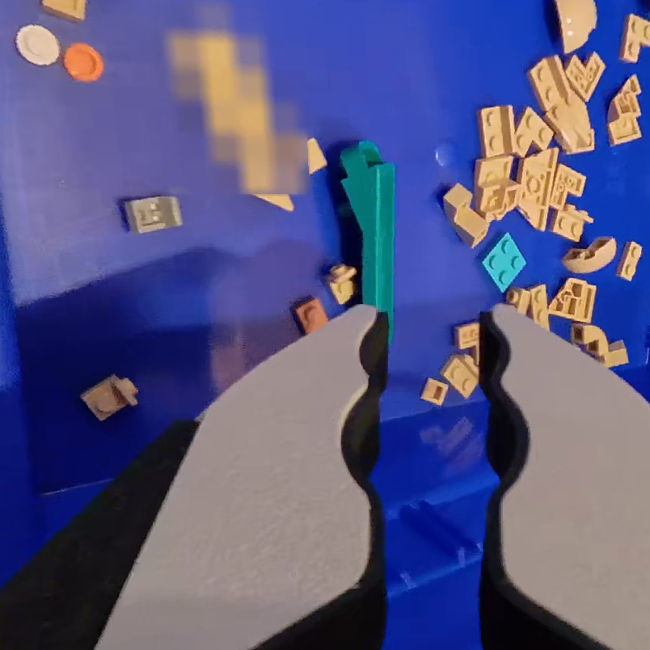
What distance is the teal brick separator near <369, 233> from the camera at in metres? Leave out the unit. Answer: 0.194
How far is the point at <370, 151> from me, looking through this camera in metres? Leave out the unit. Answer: 0.196
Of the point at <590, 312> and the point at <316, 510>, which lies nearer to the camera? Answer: point at <316, 510>
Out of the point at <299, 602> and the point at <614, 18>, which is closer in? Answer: point at <299, 602>
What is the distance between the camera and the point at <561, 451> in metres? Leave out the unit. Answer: 0.085
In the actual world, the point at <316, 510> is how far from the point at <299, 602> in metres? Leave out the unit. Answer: 0.013
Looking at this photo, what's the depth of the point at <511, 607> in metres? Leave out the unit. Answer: 0.066
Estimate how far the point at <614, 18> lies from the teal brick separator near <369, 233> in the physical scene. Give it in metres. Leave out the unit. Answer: 0.145
